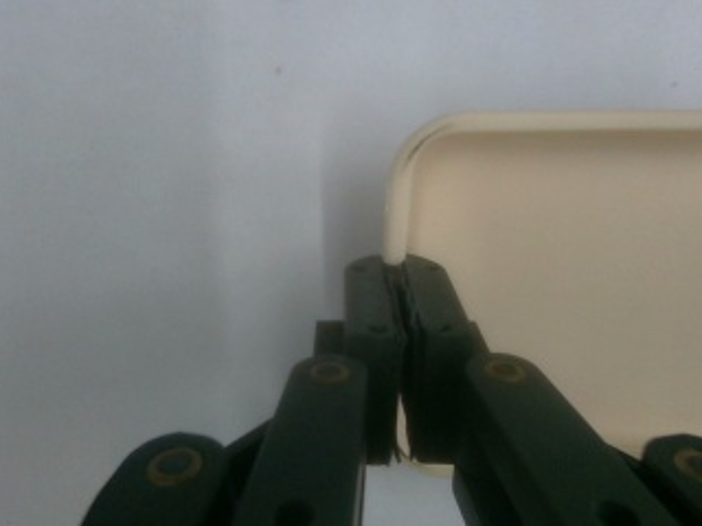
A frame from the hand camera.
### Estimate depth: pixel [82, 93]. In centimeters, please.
11.7 cm

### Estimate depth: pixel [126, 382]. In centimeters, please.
12.1 cm

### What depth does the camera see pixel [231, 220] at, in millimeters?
124 mm

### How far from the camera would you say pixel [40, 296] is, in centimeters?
11.7 cm

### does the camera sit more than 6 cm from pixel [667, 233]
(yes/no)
yes

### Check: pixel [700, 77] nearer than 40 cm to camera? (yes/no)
yes

